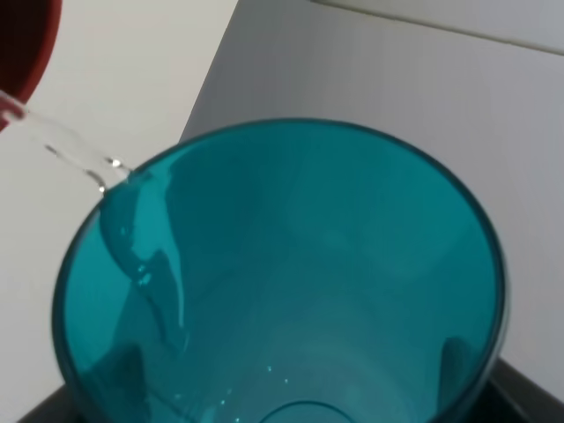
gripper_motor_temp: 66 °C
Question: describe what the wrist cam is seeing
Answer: A close-up of a translucent teal cup with a clear stream running toward its rim from a dark red object at the upper left, against a pale grey and white background.

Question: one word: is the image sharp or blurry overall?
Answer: Blurry

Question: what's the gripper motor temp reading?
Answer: 66 °C

Question: What's the additional depth of the point at <410, 39> compared with the point at <5, 189>? A rough figure will do.
Answer: 167 mm

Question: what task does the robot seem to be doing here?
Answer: Pouring liquid into a cup

Question: What depth does the camera see the point at <98, 29> at? A rough figure will do.
Answer: 282 mm

Question: How much distance separates the camera from the point at <534, 300>? A rough figure will do.
Answer: 384 mm

Question: Estimate the camera's range to the thin stream at <67, 145>. A rough figure will do.
Answer: 293 mm

